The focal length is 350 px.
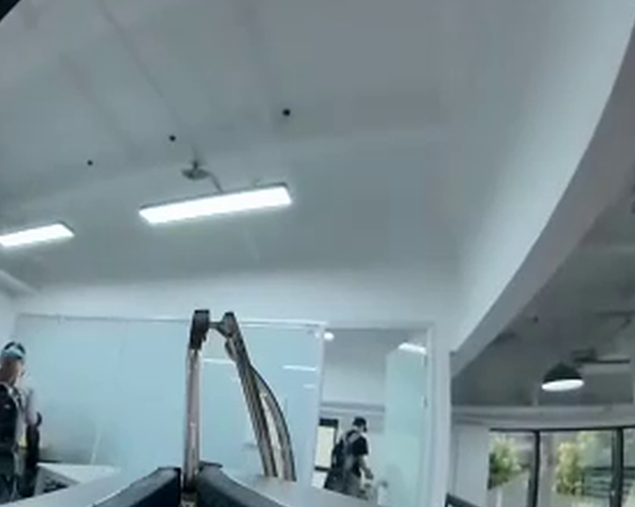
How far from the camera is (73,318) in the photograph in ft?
11.780

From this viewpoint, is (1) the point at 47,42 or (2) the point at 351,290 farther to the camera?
(2) the point at 351,290

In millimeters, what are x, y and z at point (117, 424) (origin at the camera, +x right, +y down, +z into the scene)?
(-1953, 1760, 2879)

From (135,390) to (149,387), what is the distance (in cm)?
17.5

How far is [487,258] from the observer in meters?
2.225

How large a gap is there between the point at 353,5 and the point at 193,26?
1.063 meters

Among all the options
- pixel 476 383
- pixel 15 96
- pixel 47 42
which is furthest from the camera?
pixel 476 383

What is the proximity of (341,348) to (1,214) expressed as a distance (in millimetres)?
4901

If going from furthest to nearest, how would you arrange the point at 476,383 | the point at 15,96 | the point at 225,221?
1. the point at 476,383
2. the point at 225,221
3. the point at 15,96

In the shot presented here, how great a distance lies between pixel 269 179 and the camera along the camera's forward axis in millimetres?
3298

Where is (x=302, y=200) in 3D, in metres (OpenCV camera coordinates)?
(-0.136, -0.520, 3.480)

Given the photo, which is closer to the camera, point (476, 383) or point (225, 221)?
point (225, 221)

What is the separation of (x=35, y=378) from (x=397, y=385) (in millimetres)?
4231

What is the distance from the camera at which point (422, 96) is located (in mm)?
2673

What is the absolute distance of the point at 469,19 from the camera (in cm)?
189.6

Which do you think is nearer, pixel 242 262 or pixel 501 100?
pixel 501 100

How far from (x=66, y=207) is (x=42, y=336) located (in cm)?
179.0

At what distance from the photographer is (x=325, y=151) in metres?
3.012

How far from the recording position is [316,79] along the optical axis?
8.439ft

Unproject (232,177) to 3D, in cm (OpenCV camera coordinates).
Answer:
(-78.2, -74.9, 330.0)

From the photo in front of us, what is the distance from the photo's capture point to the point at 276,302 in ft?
11.109

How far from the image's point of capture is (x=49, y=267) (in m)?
4.095

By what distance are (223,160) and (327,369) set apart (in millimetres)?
2213
